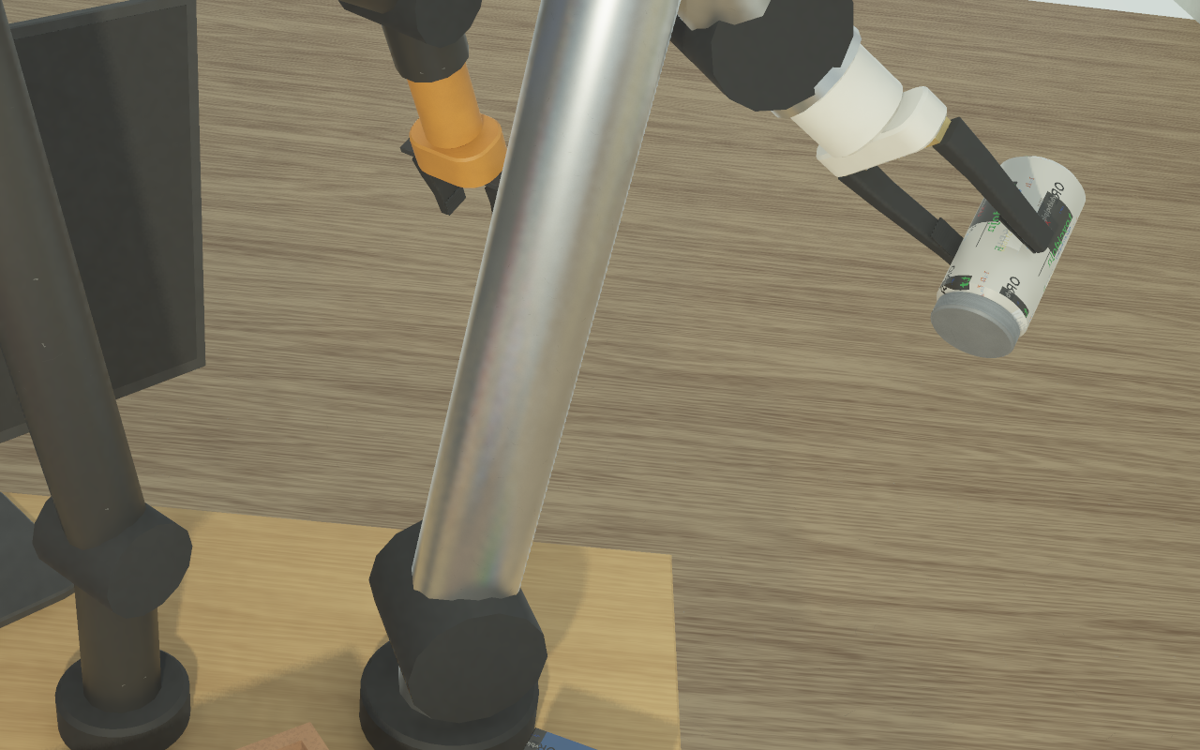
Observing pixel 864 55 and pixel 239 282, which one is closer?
pixel 864 55

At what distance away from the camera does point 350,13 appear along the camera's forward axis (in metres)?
4.390

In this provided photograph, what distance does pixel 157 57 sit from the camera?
47.05 inches

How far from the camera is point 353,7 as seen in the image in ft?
3.602

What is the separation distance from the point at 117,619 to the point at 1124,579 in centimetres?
199.6

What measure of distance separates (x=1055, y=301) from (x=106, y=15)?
8.792 ft

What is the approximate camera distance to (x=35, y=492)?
252.0 cm

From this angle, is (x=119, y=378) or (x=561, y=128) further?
(x=119, y=378)

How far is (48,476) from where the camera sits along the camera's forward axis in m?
1.009

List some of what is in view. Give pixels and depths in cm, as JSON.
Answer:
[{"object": "jar", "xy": [1003, 266], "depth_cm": 111.5}]

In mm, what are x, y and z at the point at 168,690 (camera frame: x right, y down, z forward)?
(-317, 232, 1157)

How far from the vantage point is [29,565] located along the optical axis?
1.287m

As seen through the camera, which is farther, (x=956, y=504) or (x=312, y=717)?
(x=956, y=504)

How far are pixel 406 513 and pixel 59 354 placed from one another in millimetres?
1666

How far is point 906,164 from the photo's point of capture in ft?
13.028

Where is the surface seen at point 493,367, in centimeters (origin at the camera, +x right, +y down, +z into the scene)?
(-6.8, -0.5, 101.3)

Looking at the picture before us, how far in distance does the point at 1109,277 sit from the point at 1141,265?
120mm

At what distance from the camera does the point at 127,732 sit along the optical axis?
1.122 m
